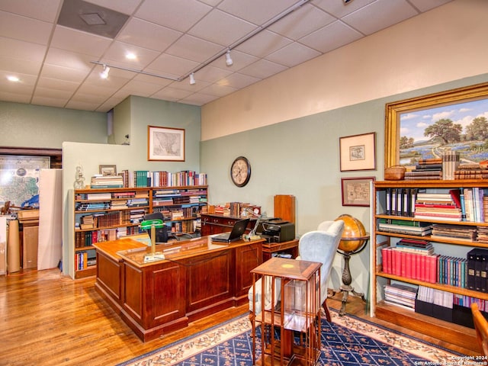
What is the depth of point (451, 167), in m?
2.71
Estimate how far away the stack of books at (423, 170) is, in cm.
287.3
